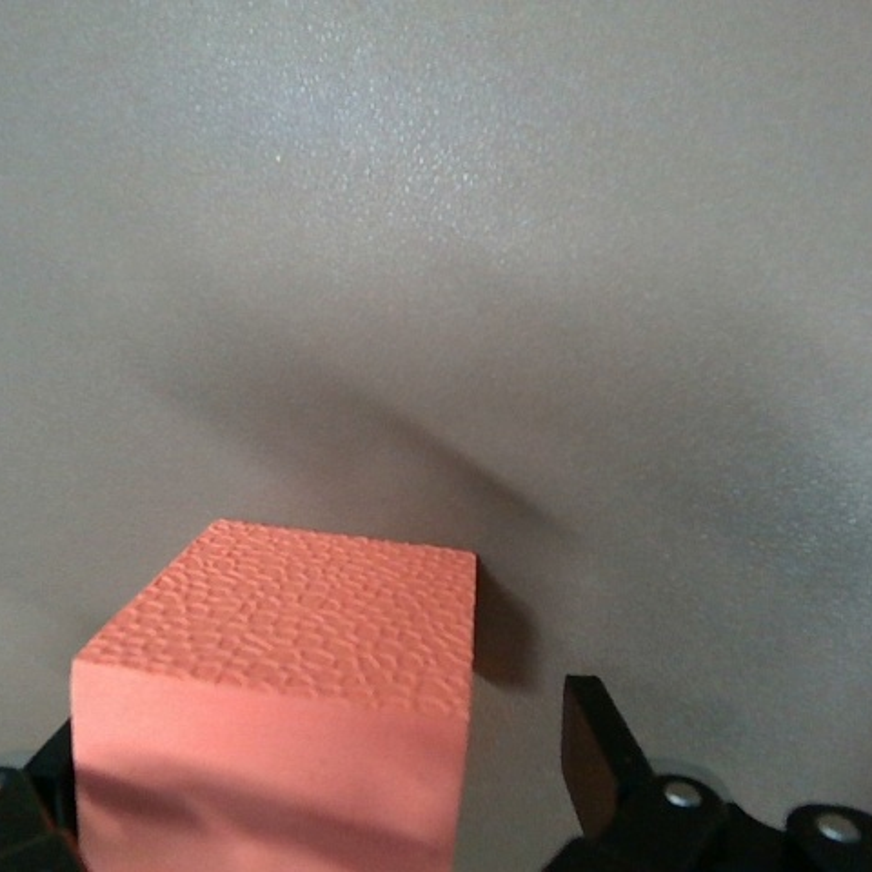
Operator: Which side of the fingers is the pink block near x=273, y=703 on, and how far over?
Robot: 0.9 cm to the left
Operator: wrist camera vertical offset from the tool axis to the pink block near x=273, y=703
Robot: 2.8 cm up
